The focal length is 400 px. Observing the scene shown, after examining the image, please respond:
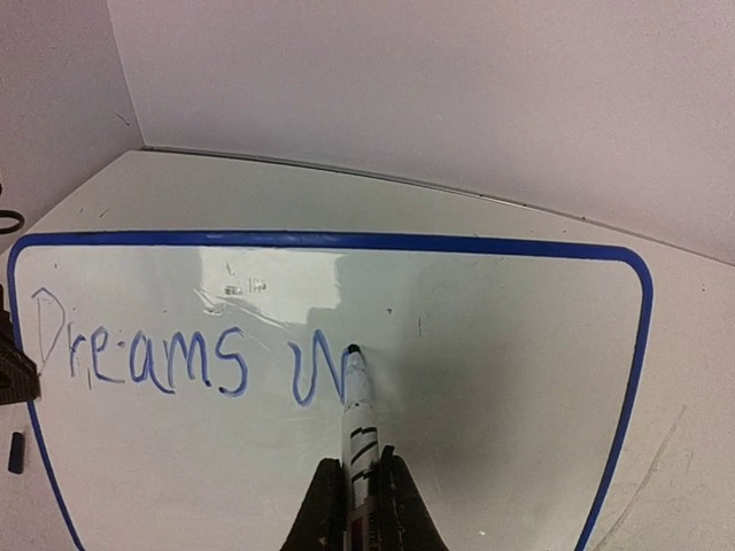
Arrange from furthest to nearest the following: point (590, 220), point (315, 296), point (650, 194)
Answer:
1. point (590, 220)
2. point (650, 194)
3. point (315, 296)

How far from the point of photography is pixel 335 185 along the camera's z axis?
541 millimetres

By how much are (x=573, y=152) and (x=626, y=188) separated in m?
0.092

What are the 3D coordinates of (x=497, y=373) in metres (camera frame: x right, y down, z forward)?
(0.051, 0.035, 0.136)

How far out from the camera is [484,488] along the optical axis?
0.145m

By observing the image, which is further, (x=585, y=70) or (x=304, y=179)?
(x=304, y=179)

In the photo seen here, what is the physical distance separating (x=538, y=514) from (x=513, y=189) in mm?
460

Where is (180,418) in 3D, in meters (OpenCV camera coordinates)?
(-0.074, 0.059, 0.146)

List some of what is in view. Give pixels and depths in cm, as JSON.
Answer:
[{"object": "marker", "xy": [360, 408], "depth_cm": 11.4}]

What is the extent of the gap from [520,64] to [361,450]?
46.9cm

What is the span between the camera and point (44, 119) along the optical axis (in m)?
0.505

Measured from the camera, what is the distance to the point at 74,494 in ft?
0.525

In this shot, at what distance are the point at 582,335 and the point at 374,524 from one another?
0.108 m

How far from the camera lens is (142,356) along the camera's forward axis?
0.142 meters

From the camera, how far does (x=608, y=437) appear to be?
0.458 ft

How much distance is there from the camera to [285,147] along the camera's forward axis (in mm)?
627

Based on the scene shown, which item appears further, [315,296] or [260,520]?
[260,520]

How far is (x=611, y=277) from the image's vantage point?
12.8 cm
